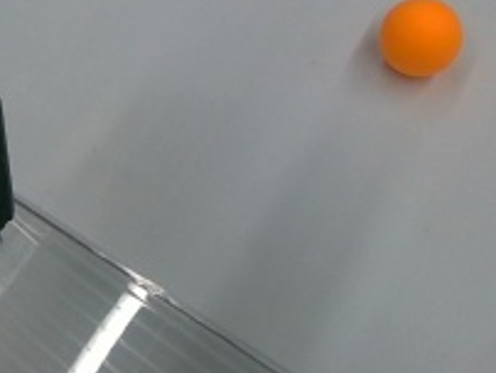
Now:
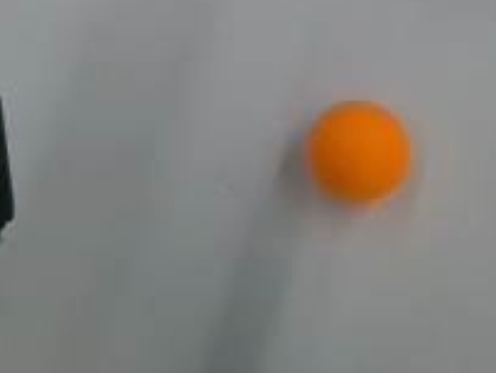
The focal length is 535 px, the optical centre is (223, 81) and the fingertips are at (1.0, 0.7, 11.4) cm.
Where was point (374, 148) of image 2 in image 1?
[433, 33]
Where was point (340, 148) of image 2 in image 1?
[404, 32]
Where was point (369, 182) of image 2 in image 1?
[426, 60]
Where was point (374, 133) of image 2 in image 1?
[434, 21]
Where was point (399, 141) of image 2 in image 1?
[454, 29]
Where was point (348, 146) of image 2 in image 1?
[412, 30]
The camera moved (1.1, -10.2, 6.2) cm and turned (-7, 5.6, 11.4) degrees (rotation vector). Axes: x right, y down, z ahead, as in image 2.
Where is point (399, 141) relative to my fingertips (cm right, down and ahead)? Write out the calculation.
Match in image 1: (454, 29)
Lens distortion: small
Corrected for the turn = (454, 29) rotated by (7, -5.6, -11.4) degrees = (378, -74)
Parallax in y = -74 - 141 = -215 px
Pixels from centre = -74 - 81 = -155 px
Depth = (focal length * move down - pixels from centre * move ahead) / parallax = (535 * (-10.2) - (-155) * 6.2) / (-215) = (-5457 - (-961)) / (-215) = -4496 / (-215) = 20.9 cm
Right of the camera = (x - centre x) * depth / focal length = (399 - 223) * 20.9 / 535 = 6.9 cm
Down from the camera = (y - centre y) * depth / focal length = (141 - 81) * 20.9 / 535 = 2.3 cm
From the fingertips = (right, down, depth) - fingertips = (6.9, 2.3, 20.9) - (1.0, 0.7, 11.4) = (5.9, 1.6, 9.5) cm
If I closed now, would that point be between the fingertips? no
